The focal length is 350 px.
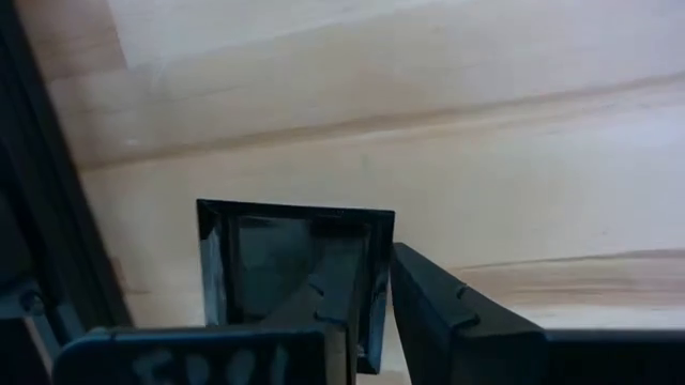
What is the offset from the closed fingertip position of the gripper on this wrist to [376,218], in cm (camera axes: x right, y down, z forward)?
(0.0, -1.1, 0.5)

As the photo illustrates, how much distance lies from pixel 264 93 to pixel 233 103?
0.039 feet

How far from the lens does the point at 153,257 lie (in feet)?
0.46

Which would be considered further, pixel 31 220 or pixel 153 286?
pixel 153 286

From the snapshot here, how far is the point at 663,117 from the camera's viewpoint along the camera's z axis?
4.07 inches

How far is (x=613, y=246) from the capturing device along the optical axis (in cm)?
11.6

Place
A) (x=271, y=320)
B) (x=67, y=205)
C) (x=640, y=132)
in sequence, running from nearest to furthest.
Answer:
(x=271, y=320), (x=640, y=132), (x=67, y=205)

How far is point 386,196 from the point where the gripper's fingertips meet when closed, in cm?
2.3

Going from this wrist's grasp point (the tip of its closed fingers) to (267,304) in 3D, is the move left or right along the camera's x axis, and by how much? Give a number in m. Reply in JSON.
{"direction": "left", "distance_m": 0.038}

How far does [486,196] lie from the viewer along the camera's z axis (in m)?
0.12

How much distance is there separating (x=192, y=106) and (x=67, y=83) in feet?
0.16

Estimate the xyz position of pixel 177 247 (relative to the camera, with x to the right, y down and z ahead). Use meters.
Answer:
(-0.068, 0.021, 0.139)

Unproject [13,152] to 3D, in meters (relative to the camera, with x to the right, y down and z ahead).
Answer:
(-0.112, -0.015, 0.116)

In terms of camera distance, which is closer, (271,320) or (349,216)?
(271,320)

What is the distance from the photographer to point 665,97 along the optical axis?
0.10m

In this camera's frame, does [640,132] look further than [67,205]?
No

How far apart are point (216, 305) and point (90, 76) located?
0.10 metres

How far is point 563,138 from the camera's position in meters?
0.11

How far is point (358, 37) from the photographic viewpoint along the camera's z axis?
0.11m

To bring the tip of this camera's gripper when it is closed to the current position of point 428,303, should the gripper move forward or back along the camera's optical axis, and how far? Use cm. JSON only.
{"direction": "back", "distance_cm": 4.0}

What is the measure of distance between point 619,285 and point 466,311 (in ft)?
0.30

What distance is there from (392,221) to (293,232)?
0.109 feet

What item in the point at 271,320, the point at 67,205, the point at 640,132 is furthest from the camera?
the point at 67,205

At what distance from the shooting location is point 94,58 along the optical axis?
0.399 ft

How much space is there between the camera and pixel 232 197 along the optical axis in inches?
5.09

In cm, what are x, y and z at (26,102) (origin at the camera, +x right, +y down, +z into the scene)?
(-11.4, -3.3, 12.2)

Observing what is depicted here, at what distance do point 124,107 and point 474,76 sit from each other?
0.400 ft
